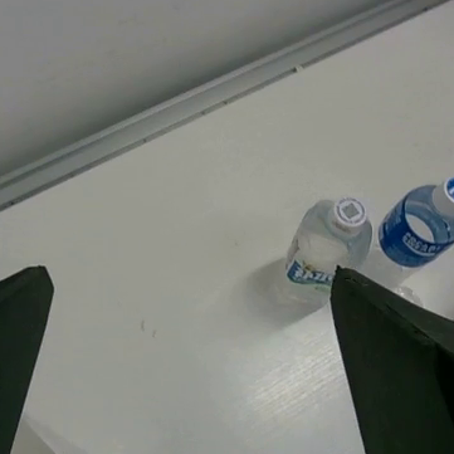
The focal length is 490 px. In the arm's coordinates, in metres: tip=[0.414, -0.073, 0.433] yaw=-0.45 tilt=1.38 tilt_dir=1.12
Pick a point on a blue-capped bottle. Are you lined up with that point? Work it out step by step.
Blue-capped bottle: at (428, 220)
Spot straight below the gripper: (205, 430)
Error right in the picture ≈ 0.203 m
Error up in the picture ≈ 0.155 m
Picture right, in the arm's axes = (cos(yaw), sin(yaw)) = (cos(-0.45), sin(-0.45)) = (0.900, -0.435)
Picture up, in the arm's axes = (-sin(yaw), cos(yaw)) = (0.435, 0.900)
Move = error right × picture right + error up × picture up = 0.203 × (0.900, -0.435) + 0.155 × (0.435, 0.900) = (0.250, 0.051) m
New position = tip + move = (0.414, -0.073) + (0.250, 0.051) = (0.664, -0.022) m
Distance to move = √(0.250² + 0.051²) = 0.255 m
Lined up (within 0.02 m)? 0.255 ≥ 0.02, so no
